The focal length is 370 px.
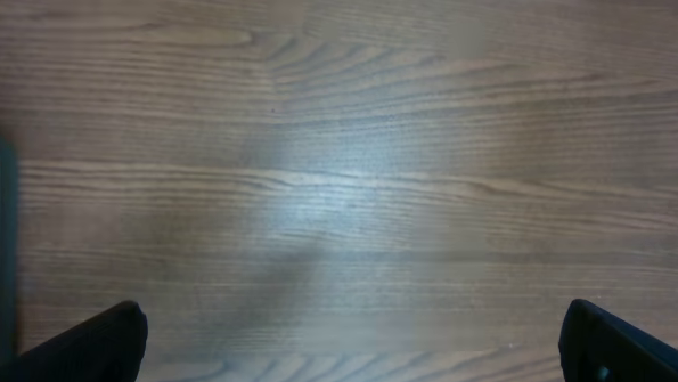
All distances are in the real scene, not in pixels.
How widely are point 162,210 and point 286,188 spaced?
0.341ft

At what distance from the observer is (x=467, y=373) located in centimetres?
34.6

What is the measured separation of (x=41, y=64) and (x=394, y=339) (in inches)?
14.83

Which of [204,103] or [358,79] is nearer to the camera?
[204,103]

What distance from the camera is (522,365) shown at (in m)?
0.356

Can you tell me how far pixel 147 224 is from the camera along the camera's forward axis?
304 mm

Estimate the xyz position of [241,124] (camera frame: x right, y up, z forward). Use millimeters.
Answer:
(-85, 58, 323)

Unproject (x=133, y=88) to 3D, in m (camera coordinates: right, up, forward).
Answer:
(-0.171, 0.086, 0.309)

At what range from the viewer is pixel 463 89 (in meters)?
0.364

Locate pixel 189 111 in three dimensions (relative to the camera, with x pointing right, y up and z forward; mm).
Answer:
(-127, 68, 316)

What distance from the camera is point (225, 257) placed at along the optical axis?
31.3 centimetres

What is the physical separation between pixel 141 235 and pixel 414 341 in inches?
10.02

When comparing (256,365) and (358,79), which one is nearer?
(256,365)

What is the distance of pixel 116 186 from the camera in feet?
0.989

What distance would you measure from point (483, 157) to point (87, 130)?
354 mm

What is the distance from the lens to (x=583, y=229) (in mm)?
379

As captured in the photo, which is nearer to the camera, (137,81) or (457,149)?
(137,81)

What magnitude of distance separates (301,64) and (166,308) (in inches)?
9.41

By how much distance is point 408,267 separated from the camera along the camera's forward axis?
34.2 cm

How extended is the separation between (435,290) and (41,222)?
1.104 ft

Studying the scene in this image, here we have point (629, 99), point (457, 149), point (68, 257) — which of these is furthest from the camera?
point (629, 99)

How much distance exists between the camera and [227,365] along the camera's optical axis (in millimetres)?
308

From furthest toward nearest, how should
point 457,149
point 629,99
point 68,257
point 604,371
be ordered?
point 629,99, point 457,149, point 68,257, point 604,371
